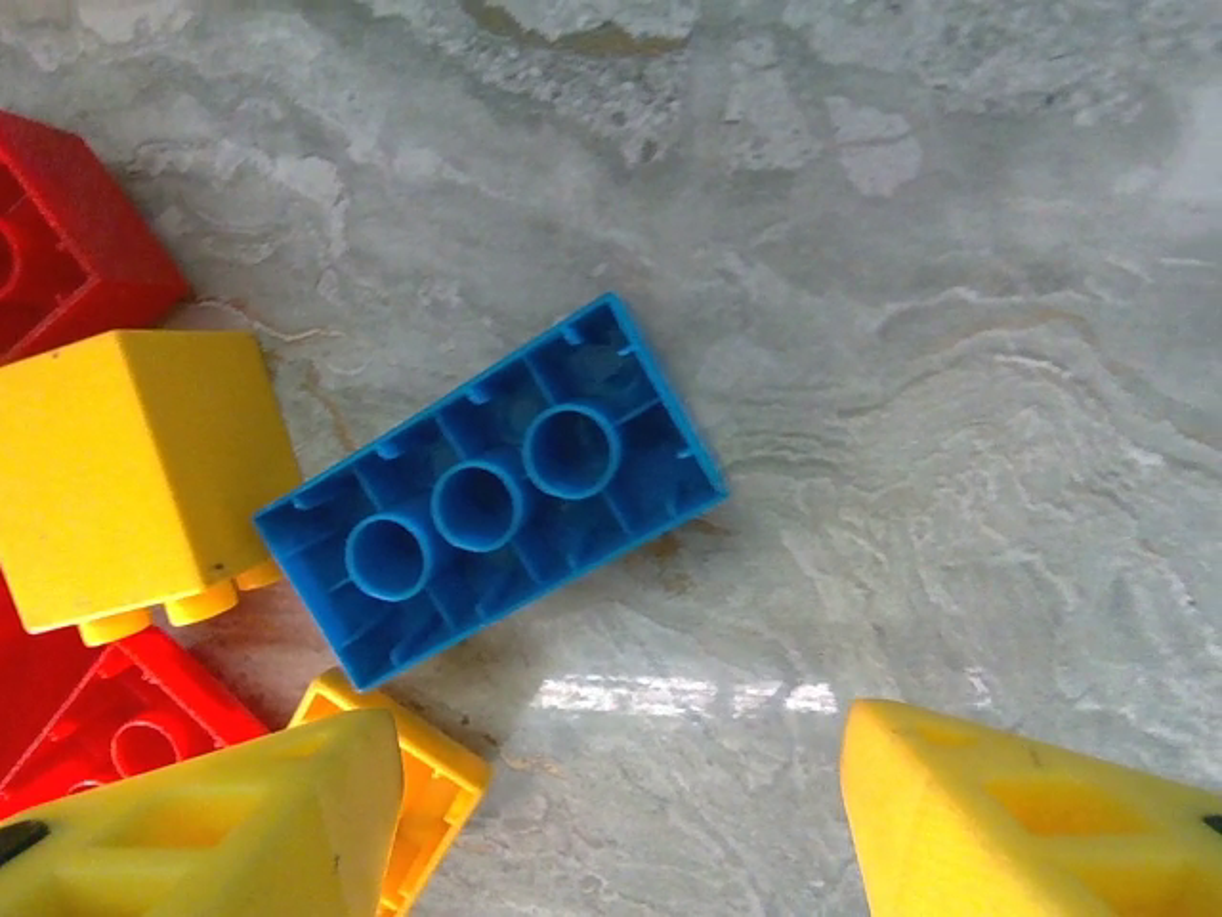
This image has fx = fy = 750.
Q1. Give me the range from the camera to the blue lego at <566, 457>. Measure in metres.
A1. 0.108 metres

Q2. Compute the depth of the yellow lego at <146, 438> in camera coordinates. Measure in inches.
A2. 4.0 inches

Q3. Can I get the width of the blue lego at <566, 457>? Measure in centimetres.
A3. 3.1 centimetres

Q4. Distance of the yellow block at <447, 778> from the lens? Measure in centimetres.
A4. 11.4 centimetres

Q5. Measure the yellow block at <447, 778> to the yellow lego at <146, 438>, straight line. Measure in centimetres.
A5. 6.6 centimetres

